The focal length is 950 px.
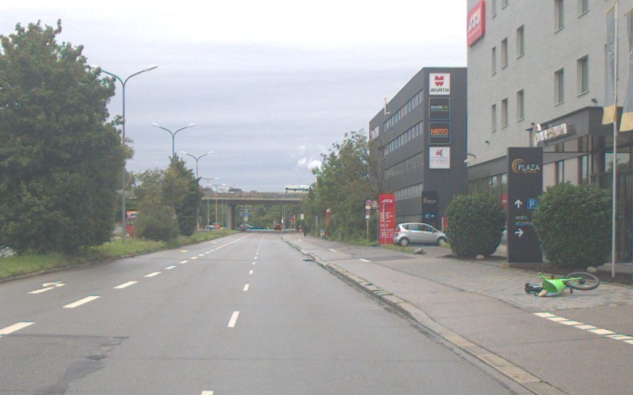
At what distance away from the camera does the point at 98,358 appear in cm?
1105

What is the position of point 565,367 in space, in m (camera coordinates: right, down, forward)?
(2.68, 1.75, 10.24)

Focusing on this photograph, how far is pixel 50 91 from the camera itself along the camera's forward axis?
32238 millimetres

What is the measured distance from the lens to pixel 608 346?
11.4 meters

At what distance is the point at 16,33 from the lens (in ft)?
108

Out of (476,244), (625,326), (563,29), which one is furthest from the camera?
(563,29)

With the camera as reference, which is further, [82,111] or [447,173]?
[447,173]

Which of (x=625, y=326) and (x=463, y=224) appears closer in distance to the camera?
(x=625, y=326)

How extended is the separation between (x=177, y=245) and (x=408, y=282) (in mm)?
50134

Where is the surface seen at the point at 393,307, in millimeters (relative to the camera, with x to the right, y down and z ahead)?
(1483, 2046, 18426)

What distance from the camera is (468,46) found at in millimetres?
61383

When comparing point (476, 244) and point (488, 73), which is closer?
point (476, 244)

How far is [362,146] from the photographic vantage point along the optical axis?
7492cm

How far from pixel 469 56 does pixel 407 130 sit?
54.3ft

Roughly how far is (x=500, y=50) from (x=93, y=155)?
2661 centimetres

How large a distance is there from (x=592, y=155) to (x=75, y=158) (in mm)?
20548

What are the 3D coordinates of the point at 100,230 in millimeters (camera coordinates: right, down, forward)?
(-9371, 1381, 40990)

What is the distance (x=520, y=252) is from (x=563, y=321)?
16527 millimetres

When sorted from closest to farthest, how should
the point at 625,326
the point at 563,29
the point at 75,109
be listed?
1. the point at 625,326
2. the point at 75,109
3. the point at 563,29

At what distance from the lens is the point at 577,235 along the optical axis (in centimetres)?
2652

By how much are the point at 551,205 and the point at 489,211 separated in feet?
39.6

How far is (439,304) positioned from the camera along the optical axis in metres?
17.6

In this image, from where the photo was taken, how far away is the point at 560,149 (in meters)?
38.0
